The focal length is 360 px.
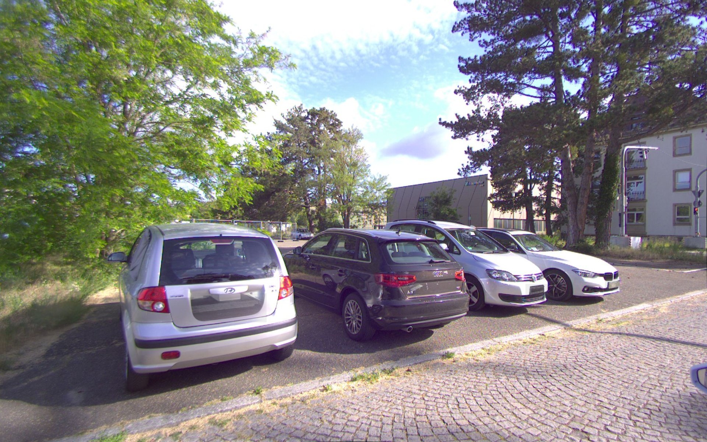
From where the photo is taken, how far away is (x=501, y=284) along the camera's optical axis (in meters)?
6.34

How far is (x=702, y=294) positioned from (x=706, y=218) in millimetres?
38413

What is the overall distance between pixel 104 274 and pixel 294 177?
143ft

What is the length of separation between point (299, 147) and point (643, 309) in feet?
149

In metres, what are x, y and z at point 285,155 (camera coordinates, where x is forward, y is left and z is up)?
(53.10, 10.32, 9.65)

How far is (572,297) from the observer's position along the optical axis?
7914 mm

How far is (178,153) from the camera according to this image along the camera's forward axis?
28.1 ft

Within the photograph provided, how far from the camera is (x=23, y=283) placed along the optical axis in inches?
249

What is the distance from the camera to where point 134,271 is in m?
3.46

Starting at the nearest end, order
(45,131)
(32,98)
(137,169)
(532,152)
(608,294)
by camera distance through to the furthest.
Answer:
1. (32,98)
2. (45,131)
3. (137,169)
4. (608,294)
5. (532,152)

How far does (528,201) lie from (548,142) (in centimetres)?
3056

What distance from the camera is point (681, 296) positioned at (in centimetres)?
870

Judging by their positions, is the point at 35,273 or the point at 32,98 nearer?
the point at 32,98

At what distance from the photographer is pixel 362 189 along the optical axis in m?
49.5

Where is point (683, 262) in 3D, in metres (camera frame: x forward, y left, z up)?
(15.20, -13.72, -1.54)

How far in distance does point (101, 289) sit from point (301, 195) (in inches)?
1689

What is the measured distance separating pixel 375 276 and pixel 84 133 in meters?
4.59

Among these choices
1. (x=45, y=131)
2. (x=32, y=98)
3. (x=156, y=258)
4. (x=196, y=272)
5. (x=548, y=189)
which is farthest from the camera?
(x=548, y=189)

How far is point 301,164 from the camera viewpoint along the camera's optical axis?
4991 cm

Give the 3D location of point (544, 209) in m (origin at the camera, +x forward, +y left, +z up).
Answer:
(46.37, -24.07, 1.75)

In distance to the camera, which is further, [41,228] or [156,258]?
[41,228]

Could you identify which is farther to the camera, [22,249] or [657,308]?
[657,308]

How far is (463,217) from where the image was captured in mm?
63018
